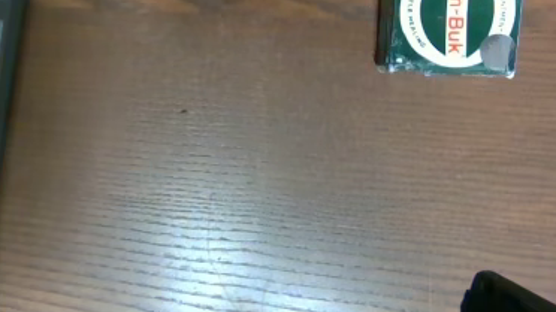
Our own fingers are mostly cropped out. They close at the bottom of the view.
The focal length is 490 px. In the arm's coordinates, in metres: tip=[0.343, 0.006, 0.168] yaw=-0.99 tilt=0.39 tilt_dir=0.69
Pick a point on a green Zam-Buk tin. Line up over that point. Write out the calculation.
Green Zam-Buk tin: at (453, 9)
Where the gripper would land: (237, 167)
Offset right in the picture ≈ 0.103 m
Offset up in the picture ≈ 0.083 m
Picture right, in the arm's axes = (cos(yaw), sin(yaw)) = (cos(-0.99), sin(-0.99)) = (0.549, -0.836)
Picture up, in the arm's axes = (-sin(yaw), cos(yaw)) = (0.836, 0.549)
Move = offset right * picture right + offset up * picture up = 0.103 * (0.549, -0.836) + 0.083 * (0.836, 0.549) = (0.126, -0.041) m
New position = tip + move = (0.343, 0.006) + (0.126, -0.041) = (0.469, -0.035) m
Distance to move = sqrt(0.126^2 + (-0.041)^2) = 0.133 m
Lined up before moving (within 0.02 m)? 0.133 >= 0.02, so no
